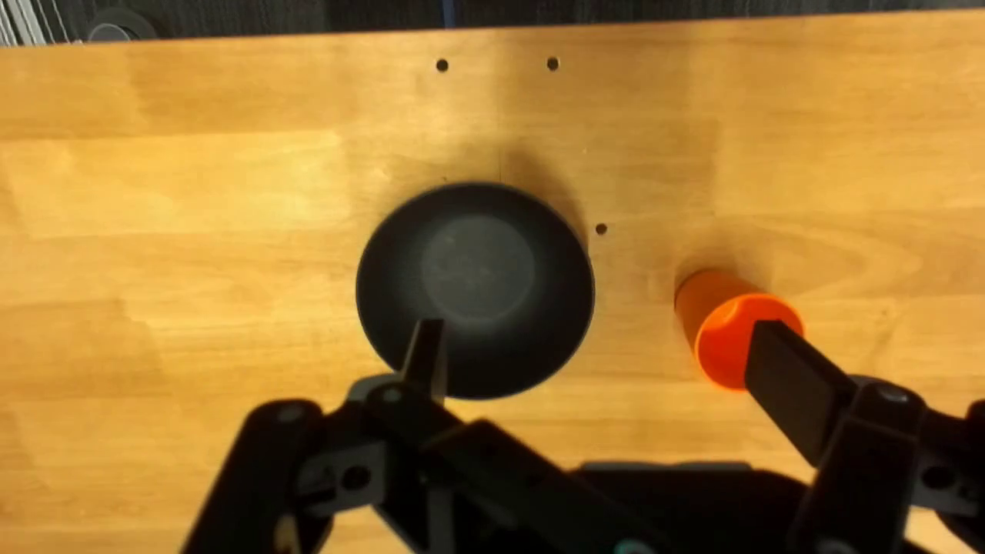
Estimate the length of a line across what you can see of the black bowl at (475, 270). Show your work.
True span ≈ 17.3 cm
Edge pixels: (371, 237), (581, 341)
Span in the image = √((581 − 371)² + (341 − 237)²) = 234 px
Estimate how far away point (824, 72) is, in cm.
41.2
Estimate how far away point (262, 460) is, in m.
0.094
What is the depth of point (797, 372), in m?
0.136
